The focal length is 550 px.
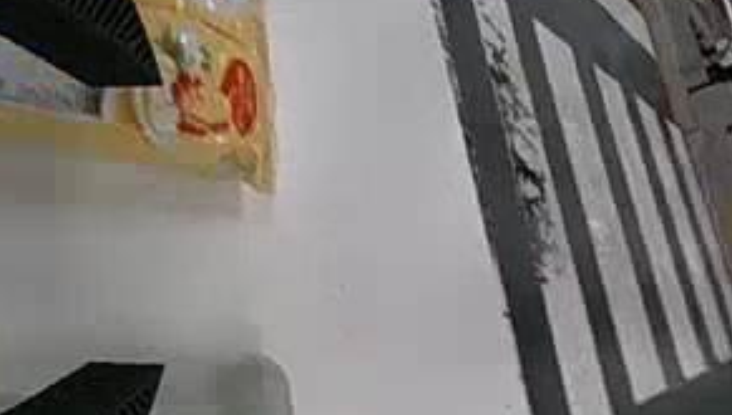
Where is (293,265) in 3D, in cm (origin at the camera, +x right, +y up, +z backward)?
(-5.1, -4.1, -38.3)

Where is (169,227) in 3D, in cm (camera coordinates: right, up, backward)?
(-11.7, -1.2, -32.3)

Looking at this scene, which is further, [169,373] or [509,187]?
[509,187]

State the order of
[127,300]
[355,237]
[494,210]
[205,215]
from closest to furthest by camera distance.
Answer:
[127,300], [205,215], [355,237], [494,210]

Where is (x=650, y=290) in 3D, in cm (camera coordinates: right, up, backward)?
(176.6, -51.8, -340.7)

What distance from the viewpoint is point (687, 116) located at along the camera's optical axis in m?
5.82

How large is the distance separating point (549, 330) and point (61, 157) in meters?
2.25

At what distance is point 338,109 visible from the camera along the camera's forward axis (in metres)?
0.47

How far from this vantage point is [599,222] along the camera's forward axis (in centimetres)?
311.5

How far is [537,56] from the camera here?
3172 mm

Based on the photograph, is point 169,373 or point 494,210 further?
point 494,210

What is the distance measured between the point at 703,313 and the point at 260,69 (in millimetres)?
4754

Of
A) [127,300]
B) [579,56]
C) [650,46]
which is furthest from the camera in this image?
[650,46]

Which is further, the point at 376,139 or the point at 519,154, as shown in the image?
the point at 519,154

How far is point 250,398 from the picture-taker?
32.6 centimetres

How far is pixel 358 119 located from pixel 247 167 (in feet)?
0.58

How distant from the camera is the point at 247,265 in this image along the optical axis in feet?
1.17

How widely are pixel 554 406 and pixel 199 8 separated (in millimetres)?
2182

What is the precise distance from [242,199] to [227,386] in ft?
0.40

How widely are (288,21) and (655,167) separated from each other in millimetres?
4622

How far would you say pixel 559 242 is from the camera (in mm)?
2626

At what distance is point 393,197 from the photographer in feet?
1.61

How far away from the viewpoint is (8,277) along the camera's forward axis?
9.99 inches
